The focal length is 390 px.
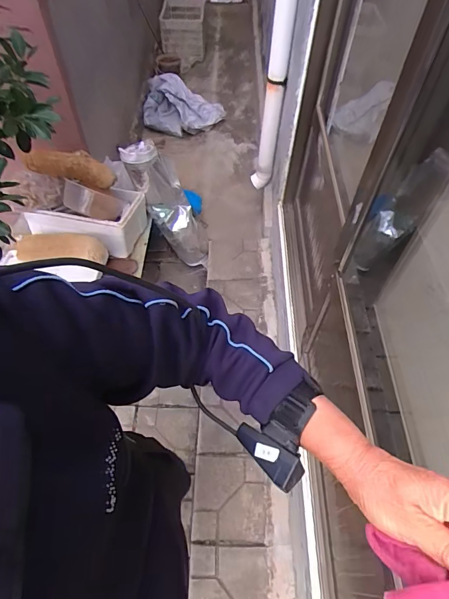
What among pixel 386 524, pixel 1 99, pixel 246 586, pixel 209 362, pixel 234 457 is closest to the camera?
pixel 386 524

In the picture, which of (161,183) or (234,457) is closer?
(234,457)

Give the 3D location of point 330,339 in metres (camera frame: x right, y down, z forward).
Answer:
(0.406, 0.151, 1.477)

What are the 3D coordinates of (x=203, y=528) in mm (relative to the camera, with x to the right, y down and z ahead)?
(-62, 678, 1142)

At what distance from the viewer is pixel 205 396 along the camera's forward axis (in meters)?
1.350

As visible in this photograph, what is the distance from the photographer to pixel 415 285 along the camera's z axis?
155.7cm

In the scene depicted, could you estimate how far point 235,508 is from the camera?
3.821ft

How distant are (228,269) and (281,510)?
1.024m

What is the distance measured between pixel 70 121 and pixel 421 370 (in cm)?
168.3

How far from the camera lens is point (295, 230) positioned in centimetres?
161.3

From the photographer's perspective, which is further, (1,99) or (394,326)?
(394,326)

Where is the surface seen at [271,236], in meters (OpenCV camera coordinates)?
(0.220, -0.294, 1.788)

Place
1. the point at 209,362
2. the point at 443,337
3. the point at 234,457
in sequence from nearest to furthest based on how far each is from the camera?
the point at 209,362, the point at 234,457, the point at 443,337

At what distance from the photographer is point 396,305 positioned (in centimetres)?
160.1

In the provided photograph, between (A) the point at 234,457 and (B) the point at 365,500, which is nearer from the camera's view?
(B) the point at 365,500

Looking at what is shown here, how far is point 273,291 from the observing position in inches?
64.11

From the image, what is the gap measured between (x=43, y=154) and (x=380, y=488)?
4.918ft

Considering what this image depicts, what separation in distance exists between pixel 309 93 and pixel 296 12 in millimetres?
258

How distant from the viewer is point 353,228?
78.0 cm

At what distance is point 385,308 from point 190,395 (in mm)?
890

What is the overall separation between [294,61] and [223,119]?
1.333 metres

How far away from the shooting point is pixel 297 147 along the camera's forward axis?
1.455m

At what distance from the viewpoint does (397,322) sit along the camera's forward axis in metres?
1.591
